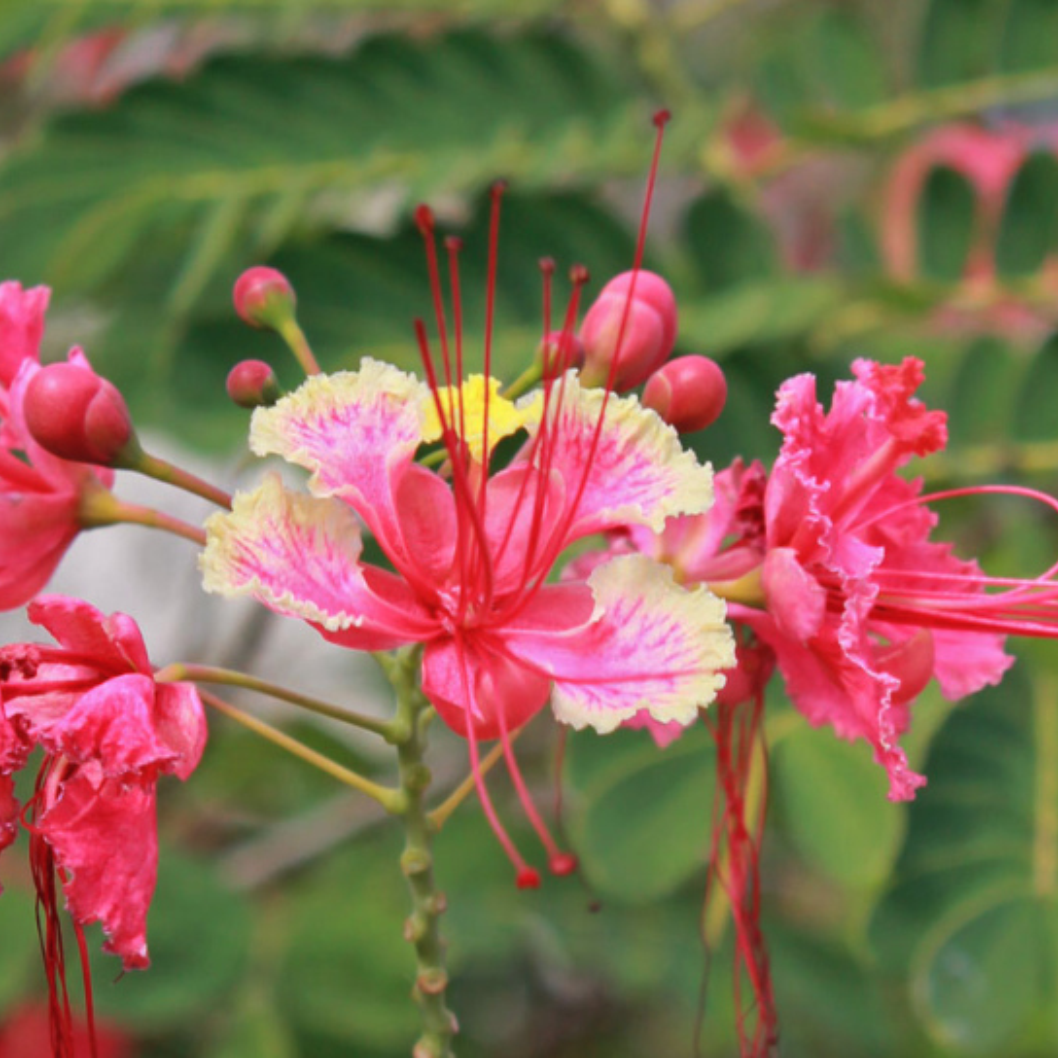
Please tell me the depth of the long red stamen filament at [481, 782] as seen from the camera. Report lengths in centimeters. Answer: About 20.2 cm.
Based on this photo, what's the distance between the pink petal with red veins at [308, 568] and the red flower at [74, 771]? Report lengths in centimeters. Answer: About 2.6 cm.
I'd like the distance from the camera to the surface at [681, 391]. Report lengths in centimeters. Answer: About 21.4 cm.
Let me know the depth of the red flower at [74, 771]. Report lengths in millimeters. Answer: About 195 mm.
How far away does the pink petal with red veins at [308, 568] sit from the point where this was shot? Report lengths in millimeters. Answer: About 199 mm.
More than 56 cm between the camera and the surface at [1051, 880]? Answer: No.
